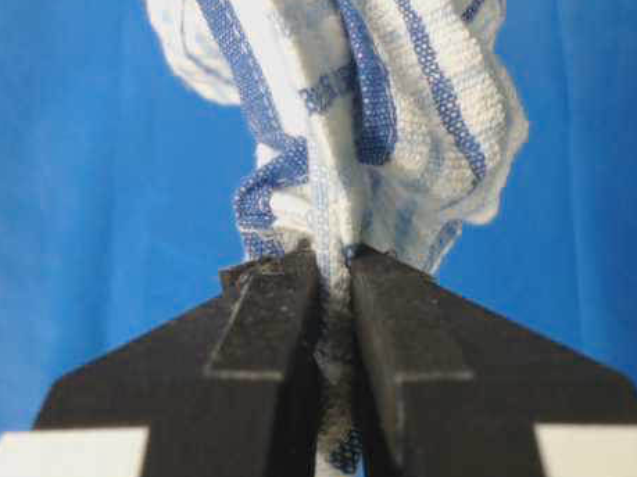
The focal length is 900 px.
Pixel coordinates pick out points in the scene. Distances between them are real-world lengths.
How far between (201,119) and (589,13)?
23.8 cm

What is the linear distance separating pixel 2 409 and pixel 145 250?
11.2 centimetres

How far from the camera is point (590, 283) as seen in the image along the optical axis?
1.658ft

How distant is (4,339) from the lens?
0.482m

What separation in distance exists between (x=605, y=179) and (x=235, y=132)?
0.706 ft

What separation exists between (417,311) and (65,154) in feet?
1.425

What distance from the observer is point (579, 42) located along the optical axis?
0.532 metres

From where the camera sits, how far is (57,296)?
49.0 cm

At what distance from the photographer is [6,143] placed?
0.503m

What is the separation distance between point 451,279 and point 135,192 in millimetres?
183

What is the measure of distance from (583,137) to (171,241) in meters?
0.244

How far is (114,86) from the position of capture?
51.8 cm

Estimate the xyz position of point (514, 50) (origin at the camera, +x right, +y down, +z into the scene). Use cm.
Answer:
(11.5, -11.1, 52.8)

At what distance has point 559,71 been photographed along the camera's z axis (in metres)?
0.528

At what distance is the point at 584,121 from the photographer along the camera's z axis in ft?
1.717

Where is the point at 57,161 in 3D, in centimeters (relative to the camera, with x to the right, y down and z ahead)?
(-14.6, -4.3, 50.6)

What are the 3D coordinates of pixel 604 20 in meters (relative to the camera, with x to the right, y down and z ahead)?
(0.171, -0.130, 0.535)

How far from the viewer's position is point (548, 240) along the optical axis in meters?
0.507
